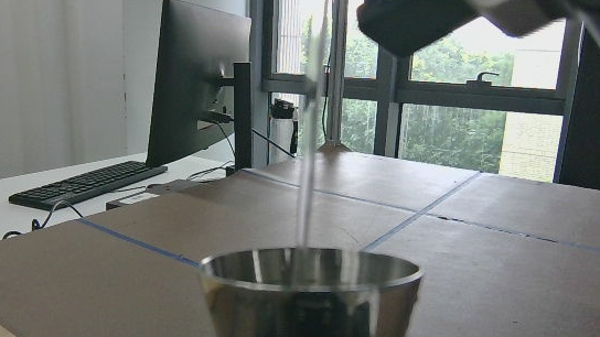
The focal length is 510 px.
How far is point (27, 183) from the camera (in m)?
1.361
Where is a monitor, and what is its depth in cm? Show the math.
Location: (202, 85)
Endpoints: (198, 149), (204, 6)
Size in pixels = sqrt((204 - 198)^2 + (149 - 6)^2) = 143 px
Physical size: about 31.2 cm
Distance = focal length * physical size / size in pixels = 510 * 31.2 / 143 = 111.3 cm
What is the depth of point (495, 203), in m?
0.951
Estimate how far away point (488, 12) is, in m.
0.121
